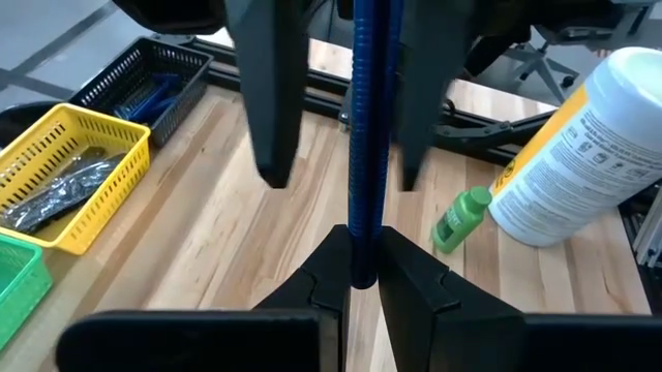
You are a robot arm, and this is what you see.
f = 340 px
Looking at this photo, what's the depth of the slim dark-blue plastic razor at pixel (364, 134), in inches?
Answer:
3.3 inches
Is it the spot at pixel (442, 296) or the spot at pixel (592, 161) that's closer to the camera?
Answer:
The spot at pixel (442, 296)
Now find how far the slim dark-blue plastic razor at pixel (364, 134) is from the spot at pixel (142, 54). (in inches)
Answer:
19.8 inches
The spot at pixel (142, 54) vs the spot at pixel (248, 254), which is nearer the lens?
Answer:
The spot at pixel (248, 254)
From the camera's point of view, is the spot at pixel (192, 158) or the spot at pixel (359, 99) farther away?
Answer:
The spot at pixel (192, 158)
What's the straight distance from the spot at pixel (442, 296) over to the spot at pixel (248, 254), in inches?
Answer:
12.8 inches
